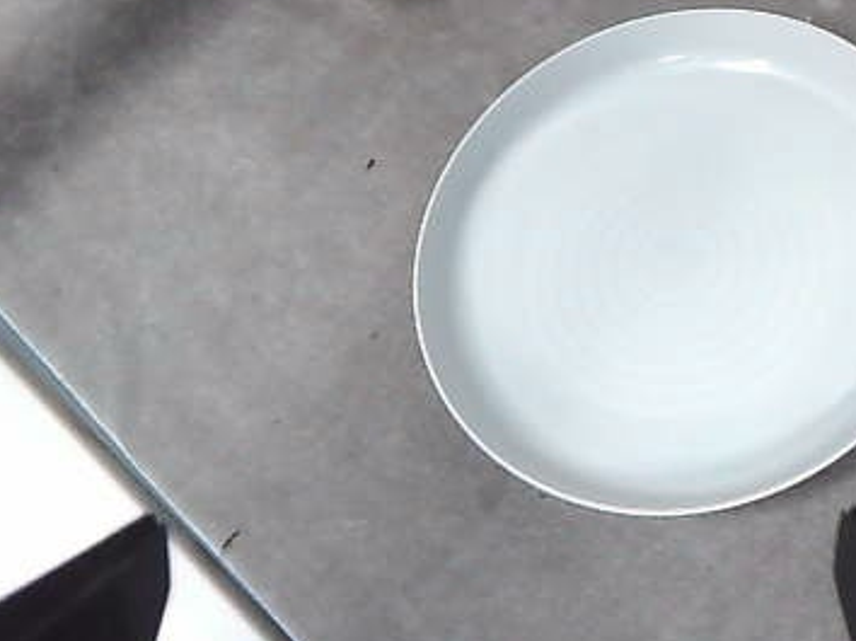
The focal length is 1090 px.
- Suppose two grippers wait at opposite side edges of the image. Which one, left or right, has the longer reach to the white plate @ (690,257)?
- Left
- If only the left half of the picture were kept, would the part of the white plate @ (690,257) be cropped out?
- Yes
